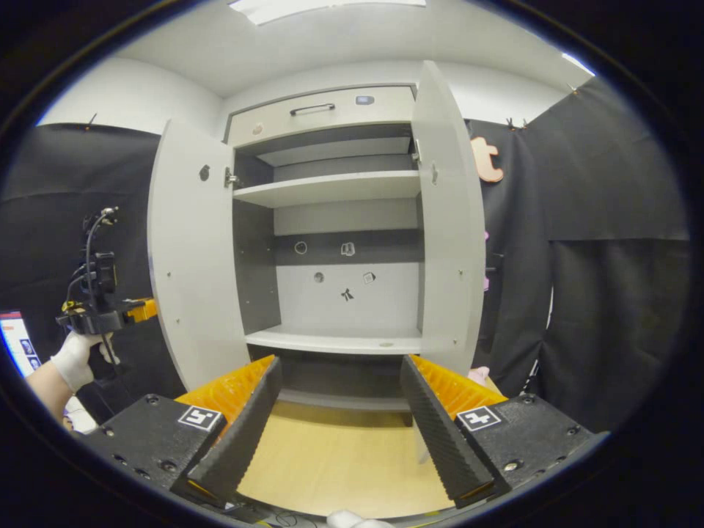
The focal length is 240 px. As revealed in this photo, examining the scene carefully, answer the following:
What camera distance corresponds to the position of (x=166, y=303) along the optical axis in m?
0.339

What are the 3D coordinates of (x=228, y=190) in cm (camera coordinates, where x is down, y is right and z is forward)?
(-22.2, -32.0, 52.9)

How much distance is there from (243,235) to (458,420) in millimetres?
685

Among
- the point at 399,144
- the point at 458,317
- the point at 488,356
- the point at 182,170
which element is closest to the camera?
the point at 458,317

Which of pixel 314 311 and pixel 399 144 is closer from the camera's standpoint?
pixel 399 144

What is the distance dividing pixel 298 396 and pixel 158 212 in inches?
28.35

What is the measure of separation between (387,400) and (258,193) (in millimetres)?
780

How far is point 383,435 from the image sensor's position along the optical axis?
55.0 centimetres

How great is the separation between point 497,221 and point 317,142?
88.1 cm

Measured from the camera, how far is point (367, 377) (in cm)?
76.7

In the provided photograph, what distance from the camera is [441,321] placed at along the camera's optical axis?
35.6 centimetres

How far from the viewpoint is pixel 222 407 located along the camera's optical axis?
0.077 meters

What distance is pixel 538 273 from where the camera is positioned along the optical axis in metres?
0.907

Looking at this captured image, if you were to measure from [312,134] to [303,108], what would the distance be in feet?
0.297

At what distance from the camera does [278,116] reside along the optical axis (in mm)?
493

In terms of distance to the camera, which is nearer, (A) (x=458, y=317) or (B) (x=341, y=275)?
(A) (x=458, y=317)

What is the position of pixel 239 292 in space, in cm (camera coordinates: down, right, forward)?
(9.1, -31.5, 60.2)

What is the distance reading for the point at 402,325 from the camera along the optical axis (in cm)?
83.6

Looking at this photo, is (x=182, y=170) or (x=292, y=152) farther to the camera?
(x=292, y=152)

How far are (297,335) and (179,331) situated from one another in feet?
1.305

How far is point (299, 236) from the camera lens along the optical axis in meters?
0.852

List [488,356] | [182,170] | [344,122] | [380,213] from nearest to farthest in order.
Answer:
[182,170], [344,122], [380,213], [488,356]

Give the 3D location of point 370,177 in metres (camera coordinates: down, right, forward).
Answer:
(-0.218, 0.044, 0.493)
